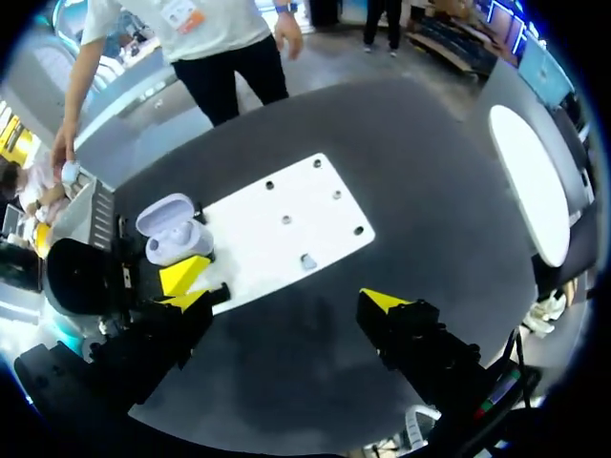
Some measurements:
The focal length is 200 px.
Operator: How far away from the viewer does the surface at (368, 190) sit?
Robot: 285 millimeters
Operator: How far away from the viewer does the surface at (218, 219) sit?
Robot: 291 millimeters
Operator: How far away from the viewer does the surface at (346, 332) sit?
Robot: 226 millimeters
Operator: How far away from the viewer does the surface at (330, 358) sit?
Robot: 217 millimeters
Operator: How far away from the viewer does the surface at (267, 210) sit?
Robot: 287 millimeters
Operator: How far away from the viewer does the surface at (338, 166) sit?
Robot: 302 millimeters
